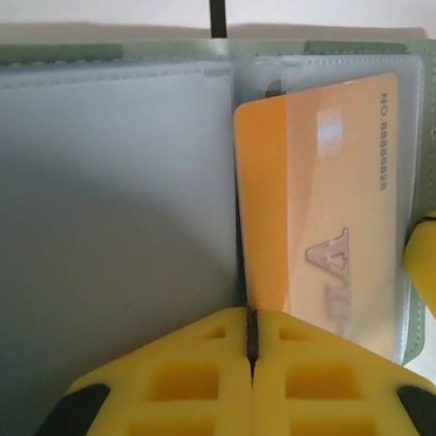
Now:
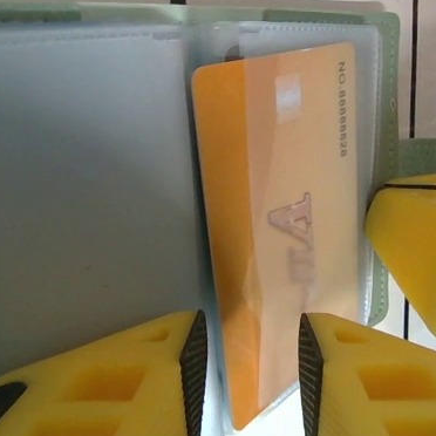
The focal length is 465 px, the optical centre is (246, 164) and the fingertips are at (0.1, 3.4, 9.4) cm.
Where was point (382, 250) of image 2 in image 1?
[422, 287]
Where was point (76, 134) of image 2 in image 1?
[118, 175]
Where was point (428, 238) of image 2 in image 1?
out of view
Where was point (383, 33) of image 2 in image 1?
[426, 61]
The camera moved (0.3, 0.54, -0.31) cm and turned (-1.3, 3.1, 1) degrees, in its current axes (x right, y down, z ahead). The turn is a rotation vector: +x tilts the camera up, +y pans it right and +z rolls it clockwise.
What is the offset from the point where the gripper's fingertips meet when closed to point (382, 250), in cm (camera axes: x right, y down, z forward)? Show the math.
In image 1: (422, 287)
Lens distortion: small
Corrected for the turn = (422, 287) rotated by (1.3, -3.1, -1) degrees = (395, 271)
Shift in y = 271 - 250 = 21 px
Pixels from centre = 271 - 164 = 107 px
Depth = (focal length * move down - pixels from centre * move ahead) / shift = (465 * 0.54 - 107 * (-0.31)) / 21 = (251.1 - (-33.17)) / 21 = 284.27 / 21 = 13.5 cm
Right of the camera = (x - centre x) * depth / focal length = (382 - 246) * 13.5 / 465 = 3.9 cm
Down from the camera = (y - centre y) * depth / focal length = (250 - 164) * 13.5 / 465 = 2.5 cm
From the fingertips = (right, down, depth) - fingertips = (3.9, 2.5, 13.5) - (0.1, 3.4, 9.4) = (3.8, -0.9, 4.1) cm
Would closing now pinch that exact spot? no
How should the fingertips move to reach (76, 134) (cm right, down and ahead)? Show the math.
In image 1: (118, 175)
Lens distortion: small
Corrected for the turn = (118, 175) rotated by (1.3, -3.1, -1) degrees = (91, 167)
Shift in y = 167 - 134 = 33 px
Pixels from centre = 167 - 164 = 3 px
Depth = (focal length * move down - pixels from centre * move ahead) / shift = (465 * 0.54 - 3 * (-0.31)) / 33 = (251.1 - (-0.93)) / 33 = 252.03 / 33 = 7.6 cm
Right of the camera = (x - centre x) * depth / focal length = (76 - 246) * 7.6 / 465 = -2.8 cm
Down from the camera = (y - centre y) * depth / focal length = (134 - 164) * 7.6 / 465 = -0.5 cm
From the fingertips = (right, down, depth) - fingertips = (-2.8, -0.5, 7.6) - (0.1, 3.4, 9.4) = (-2.9, -3.9, -1.8) cm
Would closing now pinch that exact spot? no
